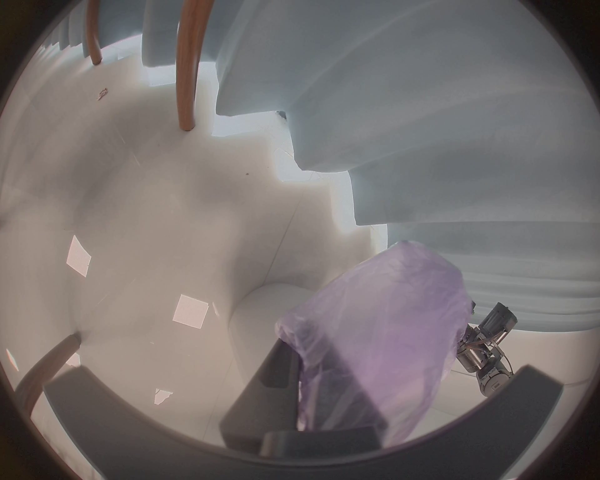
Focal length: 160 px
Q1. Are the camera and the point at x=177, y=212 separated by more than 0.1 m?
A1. Yes.

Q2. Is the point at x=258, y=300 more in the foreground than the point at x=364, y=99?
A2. No.

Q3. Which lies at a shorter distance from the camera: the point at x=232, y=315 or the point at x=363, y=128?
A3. The point at x=363, y=128.

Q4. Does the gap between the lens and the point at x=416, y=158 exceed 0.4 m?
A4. No.

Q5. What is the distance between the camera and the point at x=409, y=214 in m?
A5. Approx. 0.289 m.

